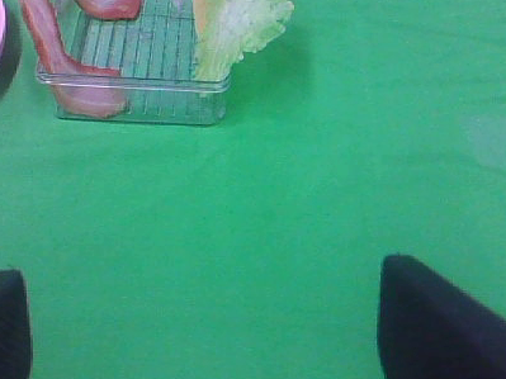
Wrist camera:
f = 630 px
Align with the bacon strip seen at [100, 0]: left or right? Going by the photo, left.
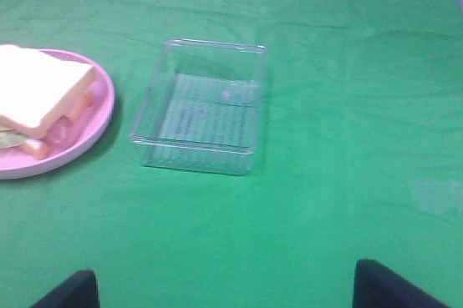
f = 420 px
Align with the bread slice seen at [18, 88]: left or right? Going by the photo, left.
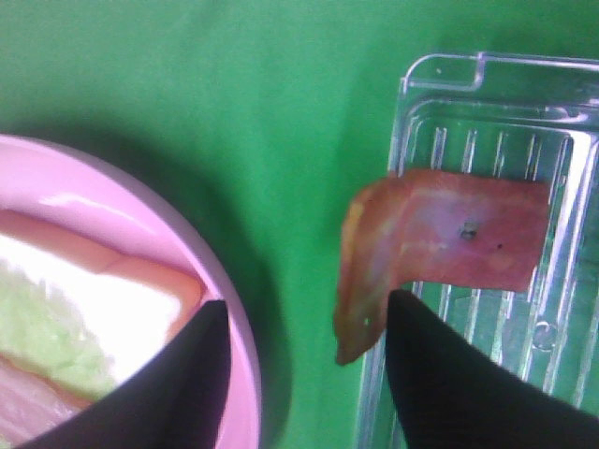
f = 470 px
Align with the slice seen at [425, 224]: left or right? Going by the photo, right.
